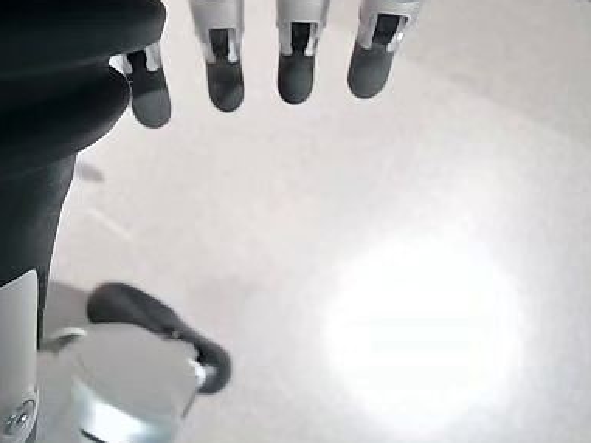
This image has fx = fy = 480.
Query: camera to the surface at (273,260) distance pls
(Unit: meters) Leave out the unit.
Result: 0.592
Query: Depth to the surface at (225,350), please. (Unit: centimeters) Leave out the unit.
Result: 58.8
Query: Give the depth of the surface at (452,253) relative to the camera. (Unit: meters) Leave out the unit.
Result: 0.607
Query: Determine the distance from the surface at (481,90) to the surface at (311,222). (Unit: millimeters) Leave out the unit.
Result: 274
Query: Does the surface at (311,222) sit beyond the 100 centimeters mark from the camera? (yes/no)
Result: no
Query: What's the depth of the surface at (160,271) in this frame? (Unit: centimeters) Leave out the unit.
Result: 58.4
